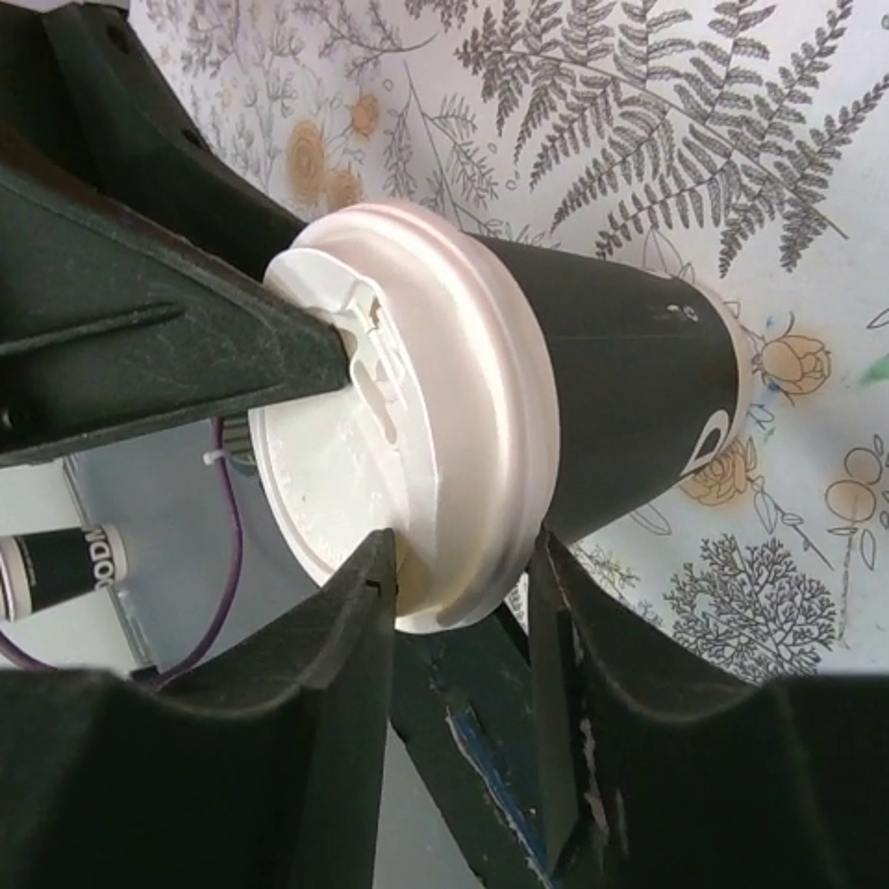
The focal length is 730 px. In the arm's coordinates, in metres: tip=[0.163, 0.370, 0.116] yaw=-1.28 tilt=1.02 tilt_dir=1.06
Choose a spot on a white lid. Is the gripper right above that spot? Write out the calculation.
White lid: at (438, 449)
Where the gripper would land: (709, 474)
Gap right in the image ~ 0.013 m (measured parallel to the ground, though from here the point appears left of the landing spot)
Gap up in the image ~ 0.024 m
Image right, in the arm's axes = (cos(yaw), sin(yaw)) = (cos(-1.28), sin(-1.28)) = (0.287, -0.958)
Image up, in the arm's axes = (-sin(yaw), cos(yaw)) = (0.958, 0.287)
Move = gap right * image right + gap up * image up = 0.013 * (0.287, -0.958) + 0.024 * (0.958, 0.287) = (0.027, -0.006) m
Target = tip + move = (0.163, 0.370) + (0.027, -0.006) = (0.190, 0.364) m
Distance to move = sqrt(0.027**2 + (-0.006)**2) = 0.028 m
Lined up (within 0.02 m)? 0.028 >= 0.02, so no
